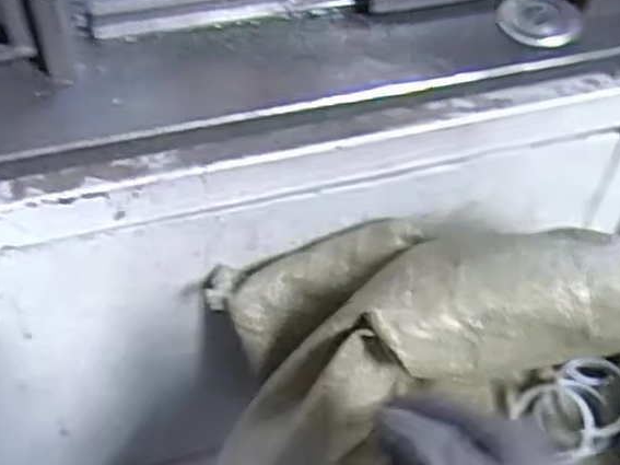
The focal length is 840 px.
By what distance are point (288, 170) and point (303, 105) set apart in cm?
4.9

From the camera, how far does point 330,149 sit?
21.61 inches

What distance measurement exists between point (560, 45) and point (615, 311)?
0.593 feet

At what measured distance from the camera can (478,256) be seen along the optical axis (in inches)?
20.93

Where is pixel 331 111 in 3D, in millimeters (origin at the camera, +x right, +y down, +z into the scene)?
(14, -75, 533)

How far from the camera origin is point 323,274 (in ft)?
1.923

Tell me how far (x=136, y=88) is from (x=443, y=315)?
0.761 ft

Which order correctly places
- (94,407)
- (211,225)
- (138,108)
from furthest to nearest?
(94,407) → (211,225) → (138,108)

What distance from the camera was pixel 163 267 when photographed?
0.579m

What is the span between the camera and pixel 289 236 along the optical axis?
23.35 inches

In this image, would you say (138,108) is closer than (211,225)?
Yes

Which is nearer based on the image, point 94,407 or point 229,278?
point 229,278

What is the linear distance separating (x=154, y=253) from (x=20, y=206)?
0.092 meters

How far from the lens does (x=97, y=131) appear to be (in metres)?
0.498

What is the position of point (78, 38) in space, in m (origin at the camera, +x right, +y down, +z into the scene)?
(-0.142, -0.118, 0.541)

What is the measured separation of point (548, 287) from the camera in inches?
20.38

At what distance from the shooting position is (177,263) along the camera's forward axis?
579 mm

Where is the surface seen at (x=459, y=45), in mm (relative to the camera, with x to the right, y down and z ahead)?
(99, -123, 566)

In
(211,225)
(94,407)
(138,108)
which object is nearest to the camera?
(138,108)

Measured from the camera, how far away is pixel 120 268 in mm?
566

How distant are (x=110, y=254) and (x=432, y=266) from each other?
0.207 m

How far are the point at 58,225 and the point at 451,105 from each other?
0.263 meters
